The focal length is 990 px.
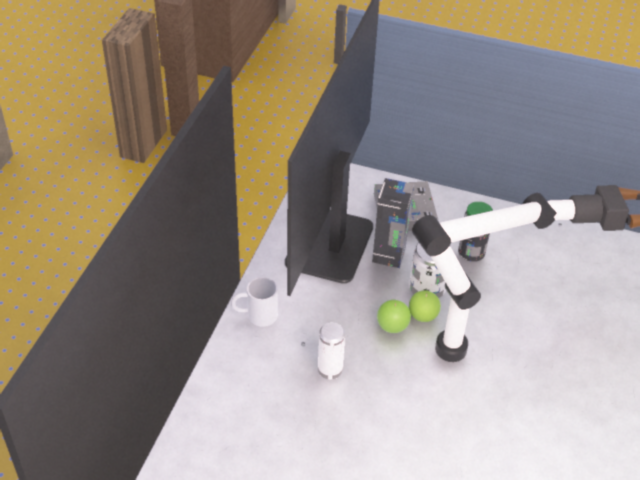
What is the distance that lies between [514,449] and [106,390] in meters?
0.92

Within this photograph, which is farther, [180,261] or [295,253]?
[180,261]

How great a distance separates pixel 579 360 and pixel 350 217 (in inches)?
25.50

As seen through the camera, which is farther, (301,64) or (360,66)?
(301,64)

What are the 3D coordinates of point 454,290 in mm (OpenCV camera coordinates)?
(271, 102, 2002)

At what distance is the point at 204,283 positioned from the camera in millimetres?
2765

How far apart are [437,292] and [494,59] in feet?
2.47

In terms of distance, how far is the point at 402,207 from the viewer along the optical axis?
220.9 cm

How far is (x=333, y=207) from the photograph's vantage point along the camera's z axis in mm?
2264

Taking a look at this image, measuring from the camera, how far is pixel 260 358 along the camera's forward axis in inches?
84.88

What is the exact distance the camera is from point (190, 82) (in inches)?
144.67

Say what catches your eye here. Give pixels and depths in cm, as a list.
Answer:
- monitor (330, 168): 216.5 cm
- can (331, 350): 204.5 cm

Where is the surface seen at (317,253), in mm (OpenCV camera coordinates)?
(-6, 32, 2363)

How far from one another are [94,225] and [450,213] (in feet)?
5.02

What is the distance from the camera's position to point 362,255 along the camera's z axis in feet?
7.78

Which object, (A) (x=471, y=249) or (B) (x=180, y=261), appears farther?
(B) (x=180, y=261)

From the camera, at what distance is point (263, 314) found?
7.178 feet

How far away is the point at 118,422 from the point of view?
2388 mm
